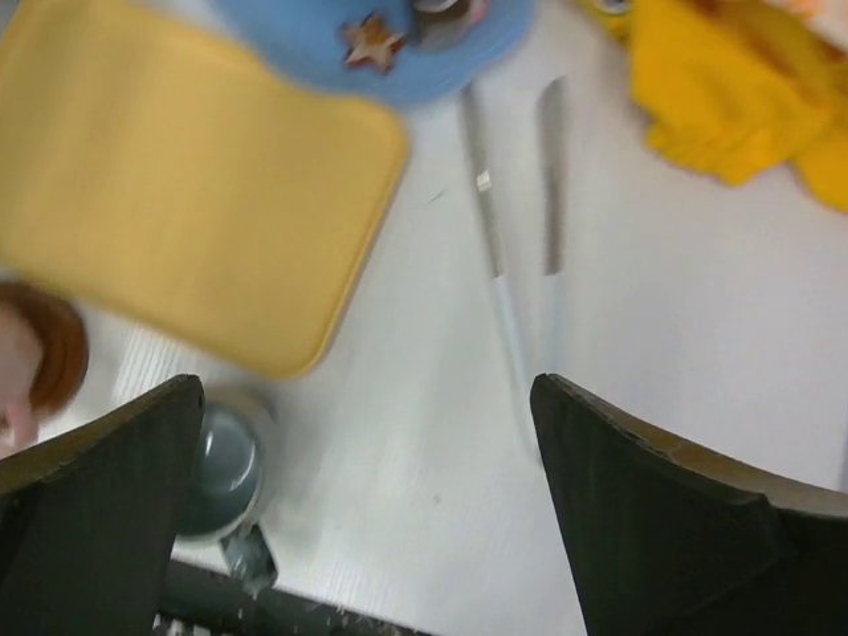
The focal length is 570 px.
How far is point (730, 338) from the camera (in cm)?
44.2
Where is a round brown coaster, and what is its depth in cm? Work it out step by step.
Pixel: (49, 314)
Edge pixels: (9, 281), (73, 393)
Apparent span = sqrt((73 - 9)^2 + (393 - 281)^2) = 129 px
True span: about 9.3 cm
Depth = focal length * true span / apparent span = 570 * 9.3 / 129 = 41.1 cm
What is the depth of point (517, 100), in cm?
44.9
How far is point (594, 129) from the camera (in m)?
0.452
